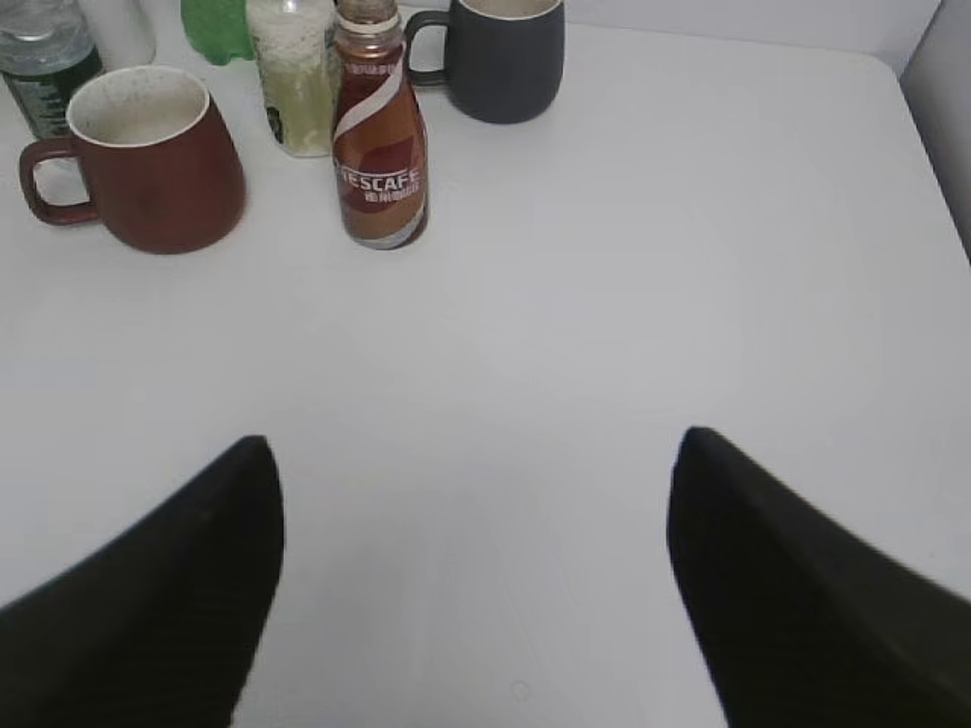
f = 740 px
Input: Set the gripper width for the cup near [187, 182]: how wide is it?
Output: 12.7 centimetres
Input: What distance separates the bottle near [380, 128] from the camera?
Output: 41.2 centimetres
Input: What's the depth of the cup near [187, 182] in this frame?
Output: 42.8 centimetres
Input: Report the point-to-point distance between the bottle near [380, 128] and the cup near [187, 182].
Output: 11.7 centimetres
